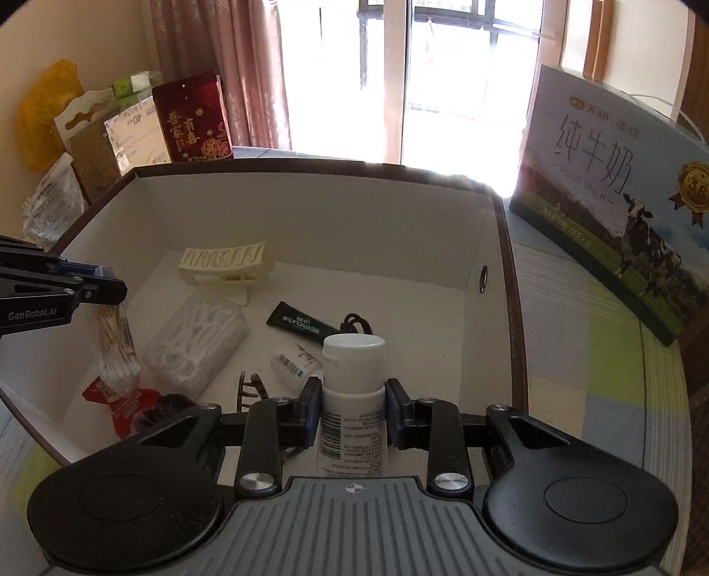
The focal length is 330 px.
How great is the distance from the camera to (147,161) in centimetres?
91.1

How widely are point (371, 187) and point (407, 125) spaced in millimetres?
1169

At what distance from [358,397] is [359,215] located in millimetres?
176

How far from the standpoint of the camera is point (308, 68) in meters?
1.076

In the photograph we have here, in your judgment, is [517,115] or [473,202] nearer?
[473,202]

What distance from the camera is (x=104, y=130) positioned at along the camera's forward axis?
0.693 meters

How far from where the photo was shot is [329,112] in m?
1.221

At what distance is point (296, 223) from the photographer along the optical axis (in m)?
0.272

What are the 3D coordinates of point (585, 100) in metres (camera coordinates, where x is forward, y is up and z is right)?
(0.213, 0.198, 0.223)

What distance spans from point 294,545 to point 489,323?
169 mm

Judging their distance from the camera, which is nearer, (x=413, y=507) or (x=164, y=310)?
(x=413, y=507)

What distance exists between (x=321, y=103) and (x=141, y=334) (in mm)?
1269

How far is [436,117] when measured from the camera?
3.708 feet

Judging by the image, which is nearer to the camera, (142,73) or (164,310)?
(164,310)

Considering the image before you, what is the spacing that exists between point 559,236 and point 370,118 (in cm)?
113.9

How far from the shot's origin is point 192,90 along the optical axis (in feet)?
1.188

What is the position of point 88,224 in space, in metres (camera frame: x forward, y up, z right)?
(0.220, 0.073, -0.237)

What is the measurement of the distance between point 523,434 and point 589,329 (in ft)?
0.849

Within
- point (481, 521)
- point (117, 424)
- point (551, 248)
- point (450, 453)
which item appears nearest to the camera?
point (481, 521)

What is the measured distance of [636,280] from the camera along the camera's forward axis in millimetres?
250

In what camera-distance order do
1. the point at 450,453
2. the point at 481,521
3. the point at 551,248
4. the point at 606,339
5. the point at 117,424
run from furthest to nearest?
the point at 551,248
the point at 606,339
the point at 117,424
the point at 450,453
the point at 481,521

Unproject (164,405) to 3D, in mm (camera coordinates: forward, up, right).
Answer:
(191, -67, -127)

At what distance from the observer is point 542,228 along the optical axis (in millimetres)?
343
